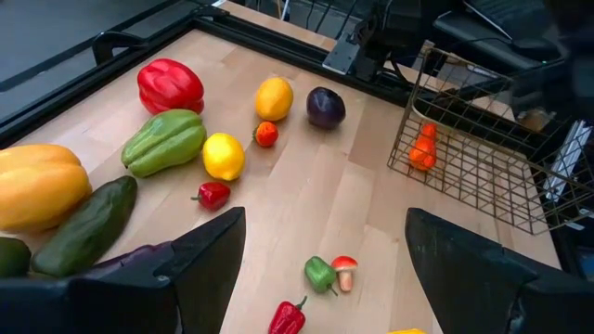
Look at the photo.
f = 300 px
Question: If the gripper moved left, as seen from its wrist camera, would that carry it toward the lemon at (223, 155)?
A) yes
B) no
Answer: A

Question: In which direction, leftward or rightward from the camera, would a sideways sweep of the lemon at (223, 155) bring it into contact with the purple plum at (326, 107)?
A) leftward
B) rightward
Answer: B

Question: If the camera rolled a half turn around its lens axis, which side of the image would the green pepper at (164, 139) be on, left or right?
A) right
B) left
Answer: A

Question: If the robot's rightward approach in the camera view was meant to end in line with the green pepper at (164, 139), which error did it make, stopped short or overshot?
A) overshot
B) stopped short
Answer: A

